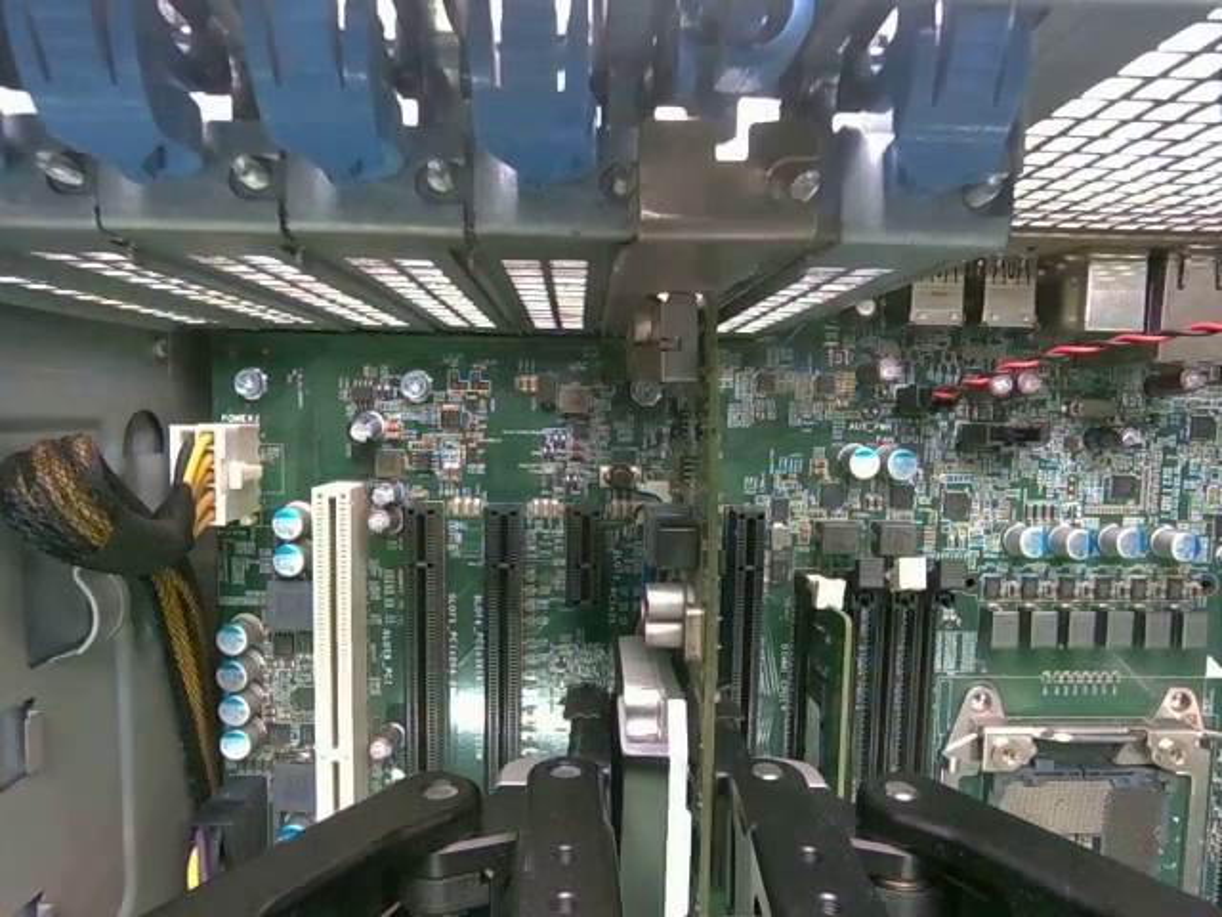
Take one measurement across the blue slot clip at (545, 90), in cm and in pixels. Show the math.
Actual span ≈ 1.1 cm
Edge pixels: (472, 97), (588, 87)
Span in the image = √((588 - 472)² + (97 - 87)²) = 116 px
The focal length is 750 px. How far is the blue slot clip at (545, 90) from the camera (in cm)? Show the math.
Distance from the camera = focal length · actual span / span in the image = 750 · 1.1 / 116 = 7.1 cm
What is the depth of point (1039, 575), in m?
0.200
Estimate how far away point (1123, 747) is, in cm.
20.3
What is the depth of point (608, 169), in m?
0.082
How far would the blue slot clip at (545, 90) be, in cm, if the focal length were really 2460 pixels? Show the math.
Distance from the camera = focal length · actual span / span in the image = 2460 · 1.1 / 116 = 23.3 cm
